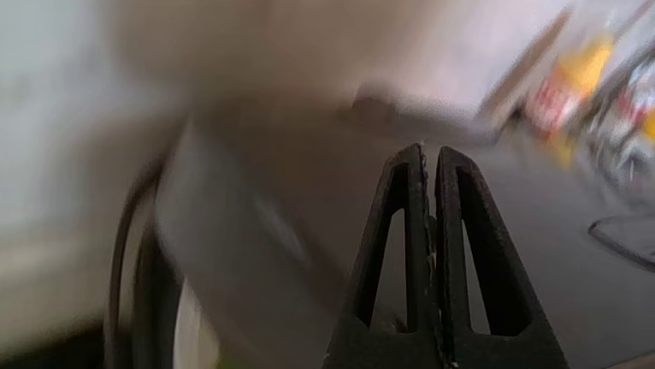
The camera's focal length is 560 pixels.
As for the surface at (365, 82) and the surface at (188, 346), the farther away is the surface at (365, 82).
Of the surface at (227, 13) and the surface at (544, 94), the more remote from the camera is the surface at (544, 94).
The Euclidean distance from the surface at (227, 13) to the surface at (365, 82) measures 200 mm.
